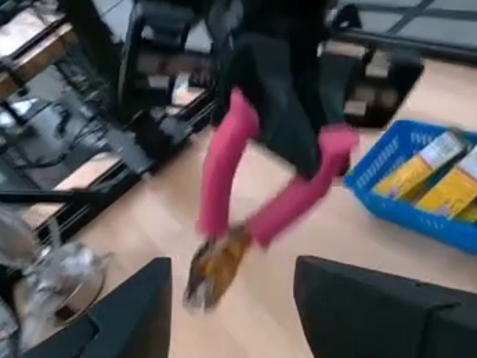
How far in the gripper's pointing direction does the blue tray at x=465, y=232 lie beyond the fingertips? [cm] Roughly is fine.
28 centimetres.
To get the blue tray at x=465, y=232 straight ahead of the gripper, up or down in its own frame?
Down.
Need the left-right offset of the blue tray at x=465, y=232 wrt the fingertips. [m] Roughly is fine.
0.24 metres to the right.
